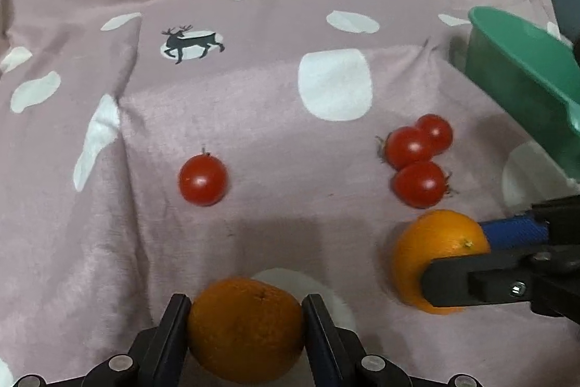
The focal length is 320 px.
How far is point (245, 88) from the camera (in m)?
0.213
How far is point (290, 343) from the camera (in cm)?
9.8
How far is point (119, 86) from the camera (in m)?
0.225
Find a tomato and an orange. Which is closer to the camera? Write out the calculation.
Tomato: pixel (202, 179), depth: about 17.0 cm
Orange: pixel (245, 335), depth: about 9.4 cm
Comparison: 9.4 < 17.0
Closer to the camera: orange
